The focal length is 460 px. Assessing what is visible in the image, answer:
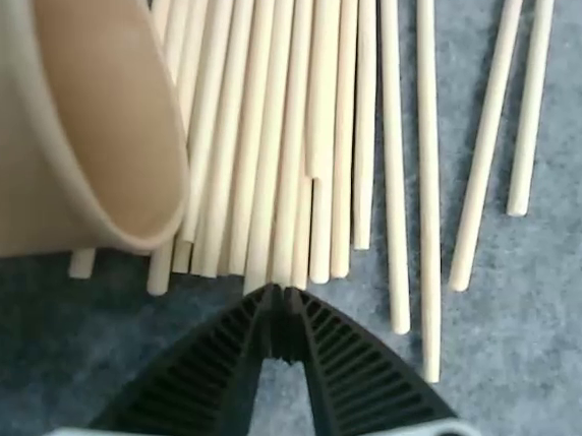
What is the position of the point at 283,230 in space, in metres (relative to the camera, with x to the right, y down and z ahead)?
(-0.002, 0.004, 0.149)

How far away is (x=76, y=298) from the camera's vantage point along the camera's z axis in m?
0.147

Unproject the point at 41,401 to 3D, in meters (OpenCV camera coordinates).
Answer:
(-0.073, 0.054, 0.139)

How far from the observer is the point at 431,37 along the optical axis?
17.0cm

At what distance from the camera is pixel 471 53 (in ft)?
0.565

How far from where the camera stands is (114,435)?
73 mm

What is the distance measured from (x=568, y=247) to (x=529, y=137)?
4.2 cm

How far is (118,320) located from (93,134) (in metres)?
0.059

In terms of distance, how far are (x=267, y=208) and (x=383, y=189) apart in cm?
4.2

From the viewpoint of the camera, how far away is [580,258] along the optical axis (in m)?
0.160

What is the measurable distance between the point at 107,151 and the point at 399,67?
0.353ft

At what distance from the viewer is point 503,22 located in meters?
0.176

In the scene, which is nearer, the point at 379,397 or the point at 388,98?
the point at 379,397

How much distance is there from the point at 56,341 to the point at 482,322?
13.6cm

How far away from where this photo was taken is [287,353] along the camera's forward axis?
0.406 feet

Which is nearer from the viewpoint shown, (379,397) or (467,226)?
(379,397)

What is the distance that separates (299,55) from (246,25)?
2.3 cm

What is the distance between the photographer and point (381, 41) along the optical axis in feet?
0.559

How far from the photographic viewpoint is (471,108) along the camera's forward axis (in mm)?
170

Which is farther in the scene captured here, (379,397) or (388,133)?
(388,133)

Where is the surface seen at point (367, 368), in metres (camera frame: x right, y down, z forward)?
(0.016, 0.031, 0.095)
